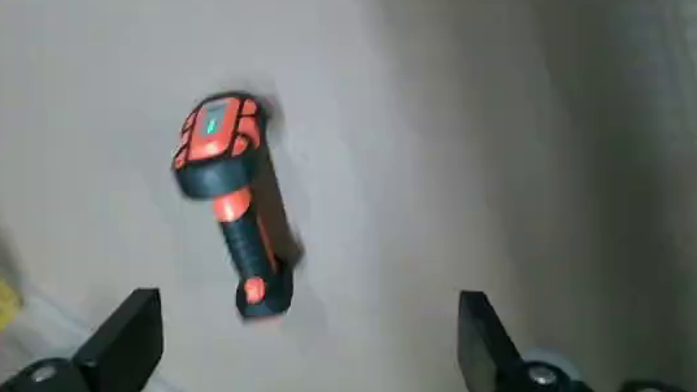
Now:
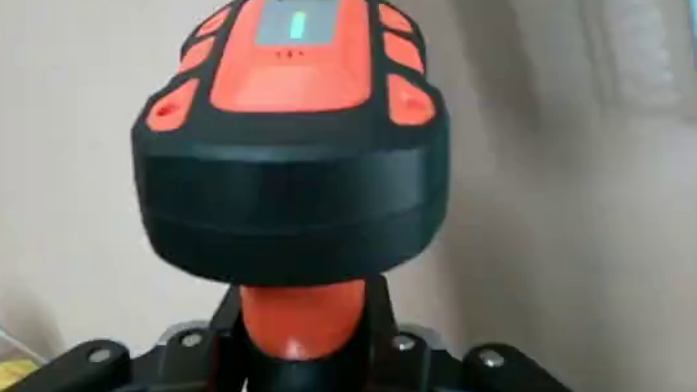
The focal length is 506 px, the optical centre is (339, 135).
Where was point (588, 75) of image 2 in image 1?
[671, 90]
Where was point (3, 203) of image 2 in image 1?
[98, 219]
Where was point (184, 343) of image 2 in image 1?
on the gripper
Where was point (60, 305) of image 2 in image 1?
hidden
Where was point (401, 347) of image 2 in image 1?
on the gripper
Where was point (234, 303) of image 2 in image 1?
on the gripper
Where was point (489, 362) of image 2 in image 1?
on the gripper
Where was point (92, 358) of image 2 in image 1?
on the gripper
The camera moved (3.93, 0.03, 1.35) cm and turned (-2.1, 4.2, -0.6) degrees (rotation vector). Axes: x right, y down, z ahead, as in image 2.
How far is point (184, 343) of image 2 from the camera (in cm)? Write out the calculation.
Match in image 1: it moves with the camera, so can't triangulate
Depth ≈ 10.7 cm
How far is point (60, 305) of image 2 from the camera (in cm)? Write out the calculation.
Match in image 1: hidden, so can't triangulate
Depth ≈ 50.1 cm
